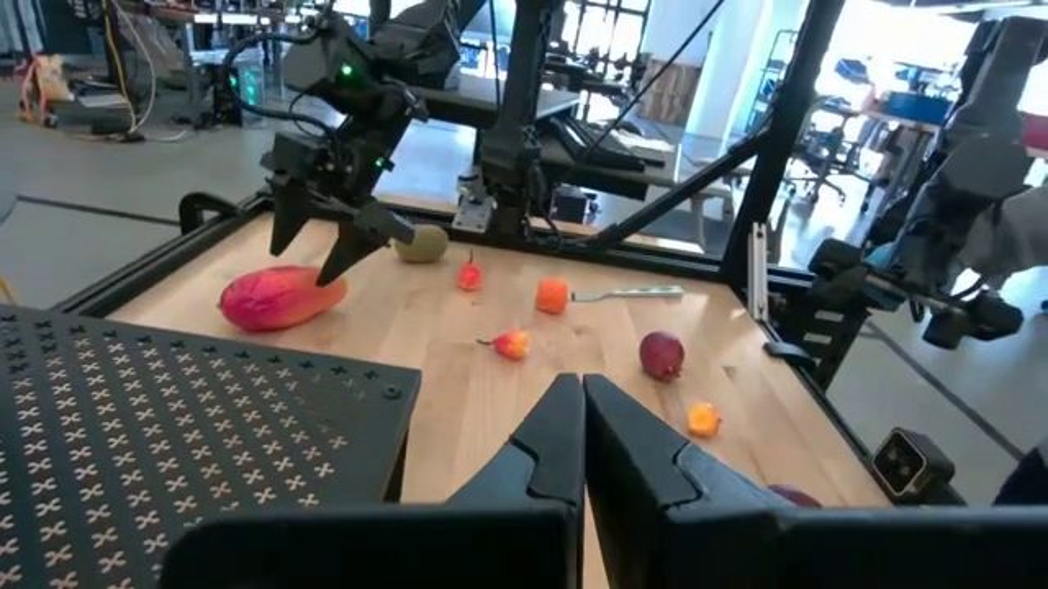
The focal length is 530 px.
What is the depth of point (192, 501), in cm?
18.6
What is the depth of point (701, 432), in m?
0.48
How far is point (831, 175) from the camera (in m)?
4.73
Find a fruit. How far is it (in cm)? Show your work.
Pixel: (274, 296)
Edge pixels: (220, 307), (346, 286)
Size in pixels = sqrt((346 - 220)**2 + (307 - 286)**2) = 128 px
Actual size ~ 11.9 cm
Distance from the camera = focal length * actual size / size in pixels = 530 * 11.9 / 128 = 49.3 cm
